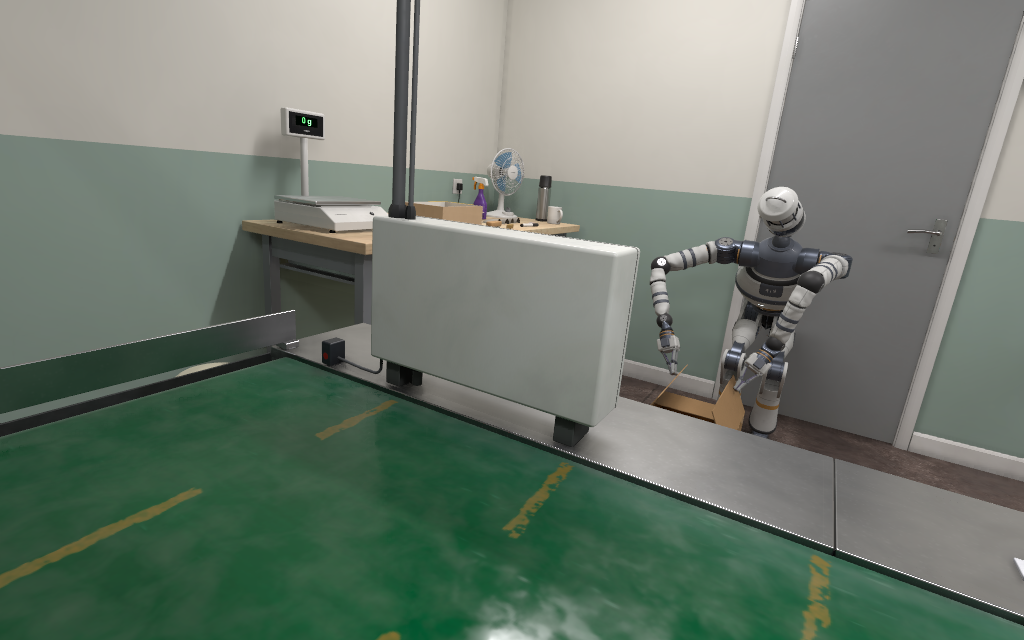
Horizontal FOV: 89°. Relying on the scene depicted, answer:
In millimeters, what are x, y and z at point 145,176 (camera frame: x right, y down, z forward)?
(-1176, -461, 1689)

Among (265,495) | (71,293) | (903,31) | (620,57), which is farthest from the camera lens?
(620,57)

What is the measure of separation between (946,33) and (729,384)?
5.677 feet

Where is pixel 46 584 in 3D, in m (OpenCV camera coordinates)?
(-0.383, 0.218, 0.433)

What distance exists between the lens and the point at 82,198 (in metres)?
1.559

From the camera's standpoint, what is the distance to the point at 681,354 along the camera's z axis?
9.848 feet

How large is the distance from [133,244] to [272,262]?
449 millimetres

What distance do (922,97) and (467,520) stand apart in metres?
2.749

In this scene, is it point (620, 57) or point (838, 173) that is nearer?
point (838, 173)

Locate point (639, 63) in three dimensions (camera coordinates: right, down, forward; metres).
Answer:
(0.685, -1.377, 2.825)

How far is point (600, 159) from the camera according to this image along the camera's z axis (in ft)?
9.947

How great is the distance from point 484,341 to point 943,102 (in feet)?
8.434

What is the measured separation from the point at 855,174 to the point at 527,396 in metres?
2.446

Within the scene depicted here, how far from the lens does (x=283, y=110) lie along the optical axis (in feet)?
6.345

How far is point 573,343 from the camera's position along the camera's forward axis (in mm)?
672

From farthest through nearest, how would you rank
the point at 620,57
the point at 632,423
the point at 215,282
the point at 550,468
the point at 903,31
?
the point at 620,57, the point at 903,31, the point at 215,282, the point at 632,423, the point at 550,468

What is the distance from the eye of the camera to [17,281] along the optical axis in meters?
1.471

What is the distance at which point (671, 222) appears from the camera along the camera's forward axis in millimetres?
2894

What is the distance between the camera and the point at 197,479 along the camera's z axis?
0.587 m

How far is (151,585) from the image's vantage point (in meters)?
0.441

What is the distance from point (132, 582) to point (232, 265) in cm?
178.0

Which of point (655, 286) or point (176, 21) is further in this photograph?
point (655, 286)

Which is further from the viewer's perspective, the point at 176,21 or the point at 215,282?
the point at 215,282
